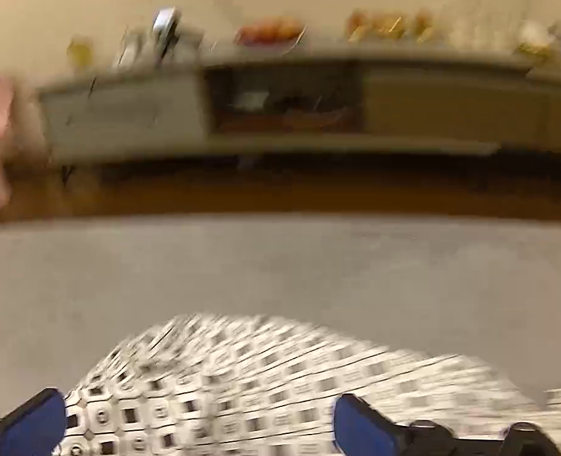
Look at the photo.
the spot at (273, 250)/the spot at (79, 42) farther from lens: The spot at (79, 42)
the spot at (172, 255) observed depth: 42.9 cm
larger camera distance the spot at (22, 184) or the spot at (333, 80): The spot at (22, 184)
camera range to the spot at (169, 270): 40.9 cm
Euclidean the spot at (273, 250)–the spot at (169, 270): 9.8 cm
